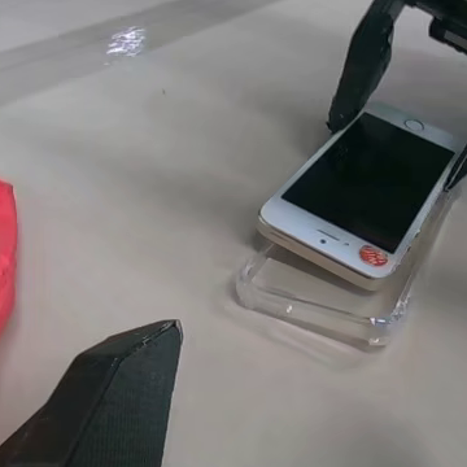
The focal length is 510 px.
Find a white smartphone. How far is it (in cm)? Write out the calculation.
Pixel: (352, 212)
Opposite edges: (310, 159), (423, 223)
Size in pixels = √((423 − 310)² + (223 − 159)²) = 130 px
Real size ≈ 5.6 cm
Depth = focal length × real size ÷ size in pixels = 510 × 5.6 ÷ 130 = 22.0 cm
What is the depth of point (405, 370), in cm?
16.0
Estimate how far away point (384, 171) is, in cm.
22.6
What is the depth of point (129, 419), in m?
0.074
